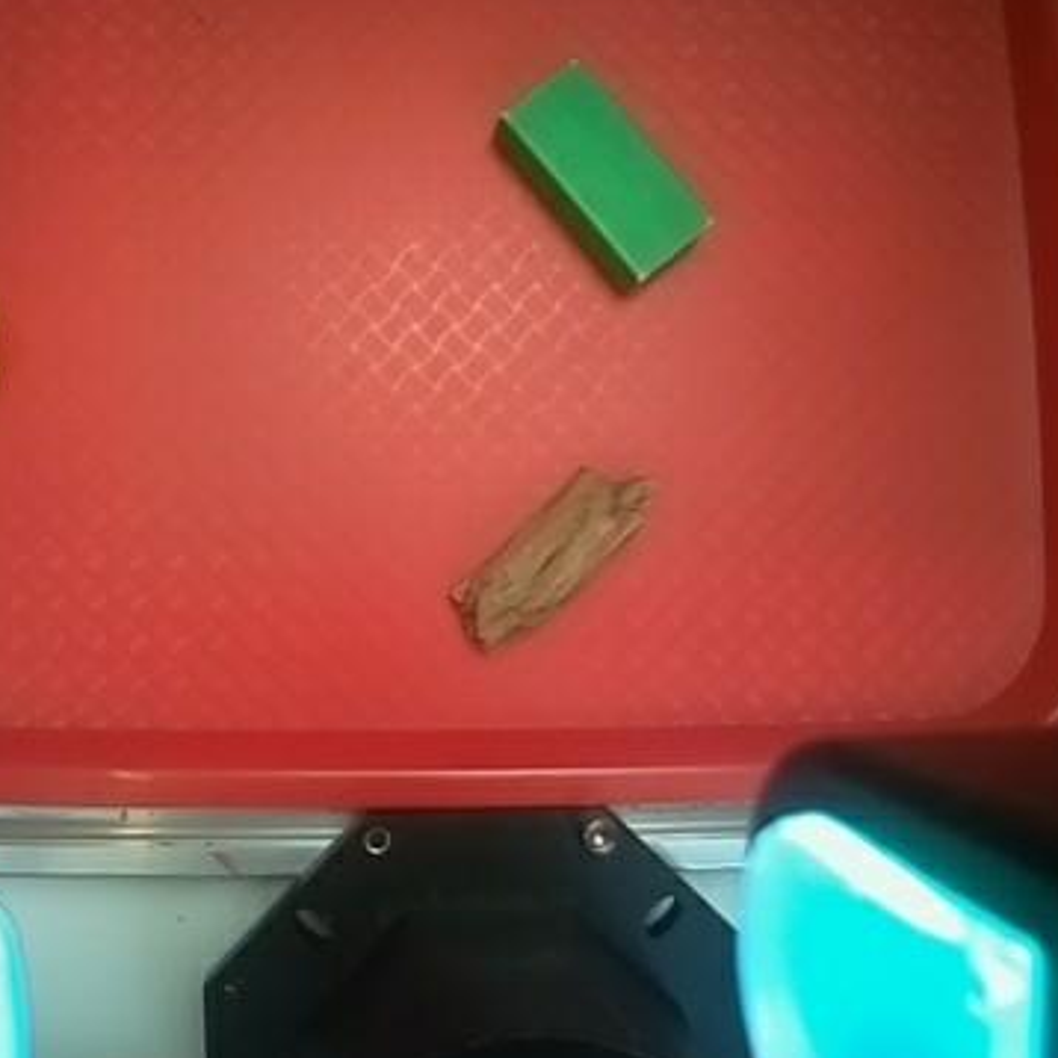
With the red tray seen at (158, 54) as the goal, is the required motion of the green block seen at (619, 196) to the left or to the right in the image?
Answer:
Left.
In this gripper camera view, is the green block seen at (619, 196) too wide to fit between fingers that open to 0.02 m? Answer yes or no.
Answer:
Yes.
